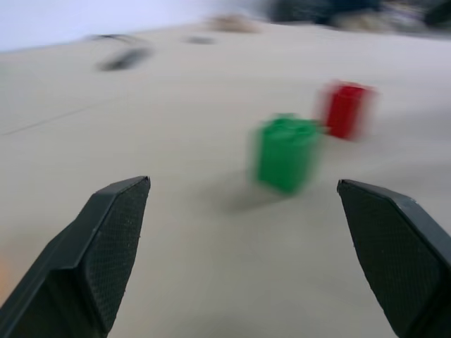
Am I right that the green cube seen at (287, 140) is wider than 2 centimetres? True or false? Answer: true
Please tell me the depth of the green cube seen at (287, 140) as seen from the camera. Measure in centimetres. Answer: 17 centimetres or so.
